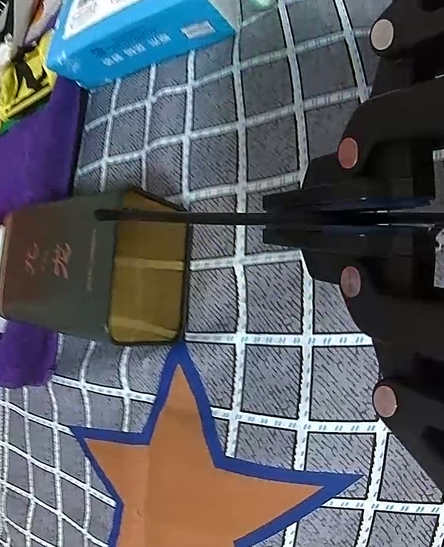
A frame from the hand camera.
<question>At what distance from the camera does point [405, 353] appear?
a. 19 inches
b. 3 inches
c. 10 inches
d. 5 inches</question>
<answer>b</answer>
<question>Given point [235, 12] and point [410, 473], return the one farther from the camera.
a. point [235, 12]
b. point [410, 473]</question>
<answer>a</answer>
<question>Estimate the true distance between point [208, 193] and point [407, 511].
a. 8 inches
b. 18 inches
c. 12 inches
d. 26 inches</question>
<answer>a</answer>
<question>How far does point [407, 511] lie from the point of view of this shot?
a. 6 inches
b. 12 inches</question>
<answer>a</answer>
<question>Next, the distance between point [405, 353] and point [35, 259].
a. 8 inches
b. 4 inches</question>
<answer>a</answer>
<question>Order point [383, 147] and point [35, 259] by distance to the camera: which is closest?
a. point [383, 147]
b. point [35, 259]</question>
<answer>a</answer>
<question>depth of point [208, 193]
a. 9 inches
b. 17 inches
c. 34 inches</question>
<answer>a</answer>
